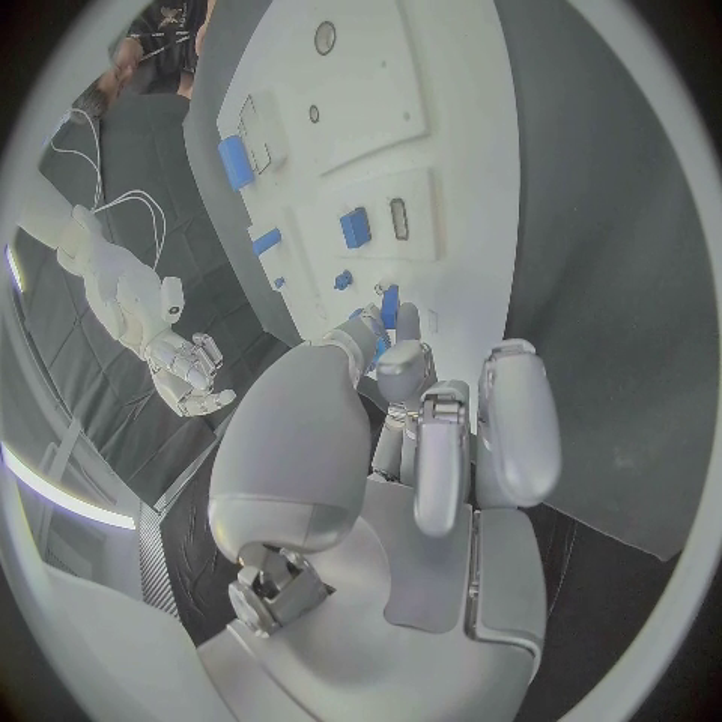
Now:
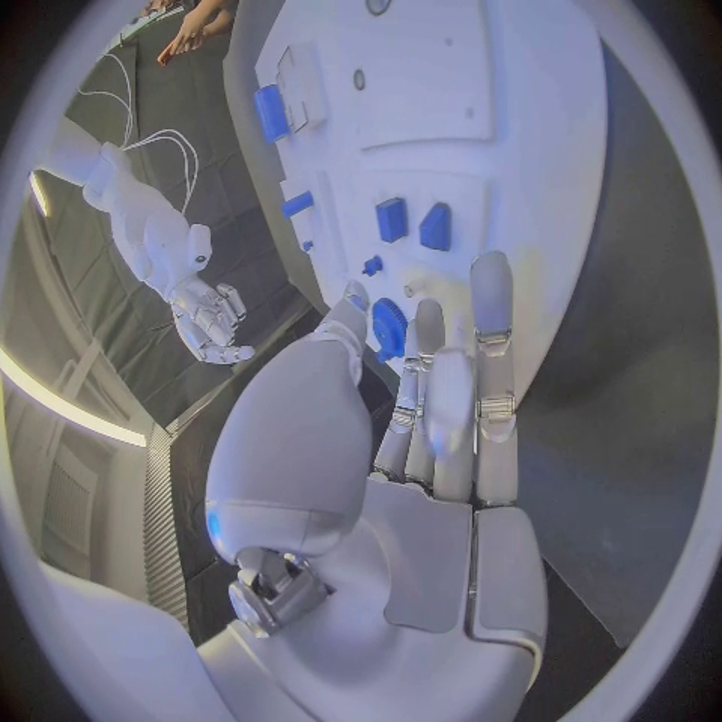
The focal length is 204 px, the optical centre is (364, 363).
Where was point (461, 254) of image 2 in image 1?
[418, 240]
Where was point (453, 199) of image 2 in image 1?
[404, 193]
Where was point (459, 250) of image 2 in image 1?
[416, 237]
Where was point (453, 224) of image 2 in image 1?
[408, 215]
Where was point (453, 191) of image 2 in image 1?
[403, 186]
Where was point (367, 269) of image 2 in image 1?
[338, 285]
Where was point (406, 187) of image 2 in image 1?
[364, 196]
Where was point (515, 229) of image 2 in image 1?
[459, 200]
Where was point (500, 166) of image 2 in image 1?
[437, 154]
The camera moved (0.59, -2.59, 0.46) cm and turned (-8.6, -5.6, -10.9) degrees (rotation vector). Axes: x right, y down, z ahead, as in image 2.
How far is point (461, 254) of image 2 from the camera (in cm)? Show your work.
Same point in image 1: (418, 240)
Lens distortion: too large to triangulate
Estimated depth ≈ 10.9 cm
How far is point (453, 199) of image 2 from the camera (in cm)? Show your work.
Same point in image 1: (404, 193)
Lens distortion: too large to triangulate
Estimated depth ≈ 9.4 cm
